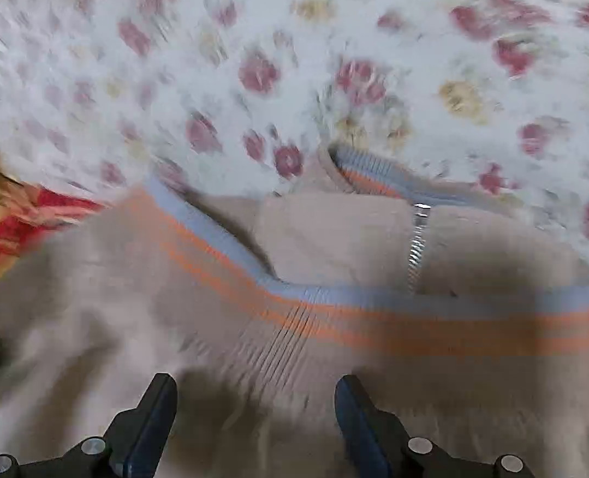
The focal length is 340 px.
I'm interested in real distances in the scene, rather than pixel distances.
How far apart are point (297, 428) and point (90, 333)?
11.6 centimetres

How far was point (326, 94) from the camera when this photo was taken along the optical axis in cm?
16.2

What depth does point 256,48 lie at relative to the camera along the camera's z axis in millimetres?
170

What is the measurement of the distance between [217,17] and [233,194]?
117mm

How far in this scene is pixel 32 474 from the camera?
0.156ft

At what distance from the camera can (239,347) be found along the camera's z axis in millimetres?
142

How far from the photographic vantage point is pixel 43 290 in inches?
6.45

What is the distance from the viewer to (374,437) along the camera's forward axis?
78 mm

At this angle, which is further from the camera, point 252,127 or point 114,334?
point 252,127

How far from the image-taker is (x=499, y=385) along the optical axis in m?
0.11

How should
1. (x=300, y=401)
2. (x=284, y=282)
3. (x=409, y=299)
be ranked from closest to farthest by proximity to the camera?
(x=300, y=401), (x=409, y=299), (x=284, y=282)

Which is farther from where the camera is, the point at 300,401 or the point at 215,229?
the point at 215,229

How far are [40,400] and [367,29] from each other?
247 millimetres

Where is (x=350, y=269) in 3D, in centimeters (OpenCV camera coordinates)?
(2.7, 1.4, 15.9)

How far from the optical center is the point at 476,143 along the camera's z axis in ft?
0.46

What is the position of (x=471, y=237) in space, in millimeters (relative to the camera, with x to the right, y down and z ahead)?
(84, -3, 144)

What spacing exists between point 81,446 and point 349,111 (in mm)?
173

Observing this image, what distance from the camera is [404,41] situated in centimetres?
14.4

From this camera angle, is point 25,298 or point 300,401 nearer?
point 300,401

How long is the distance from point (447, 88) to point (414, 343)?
4.71 inches

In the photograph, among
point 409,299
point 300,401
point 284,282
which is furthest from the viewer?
point 284,282

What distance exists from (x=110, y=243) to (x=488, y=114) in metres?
0.22

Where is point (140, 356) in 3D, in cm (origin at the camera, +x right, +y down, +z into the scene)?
(-7.1, 5.3, 13.7)
